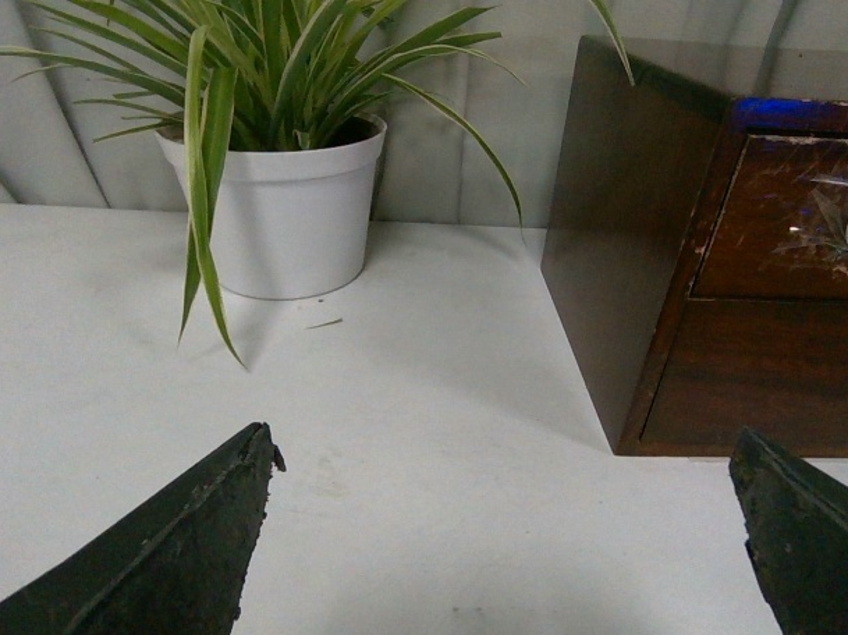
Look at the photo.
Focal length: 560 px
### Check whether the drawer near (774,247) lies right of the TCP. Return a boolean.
true

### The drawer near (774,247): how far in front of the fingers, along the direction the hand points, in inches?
6.7 inches from the fingertips.

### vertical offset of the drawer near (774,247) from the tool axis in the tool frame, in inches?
Shift 1.0 inches down.

